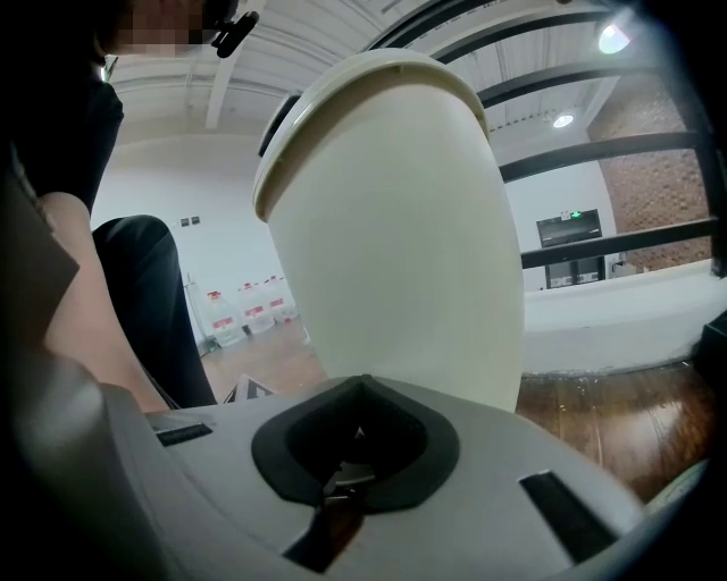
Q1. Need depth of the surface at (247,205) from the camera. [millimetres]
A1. about 2006 millimetres

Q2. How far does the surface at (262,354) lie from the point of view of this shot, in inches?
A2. about 41.7 inches

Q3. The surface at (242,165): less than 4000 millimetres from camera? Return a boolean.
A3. true

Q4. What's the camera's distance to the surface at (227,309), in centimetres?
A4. about 176.2 centimetres

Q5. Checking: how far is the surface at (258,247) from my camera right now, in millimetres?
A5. about 2074 millimetres

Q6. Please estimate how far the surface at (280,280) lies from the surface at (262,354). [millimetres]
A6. about 1356 millimetres

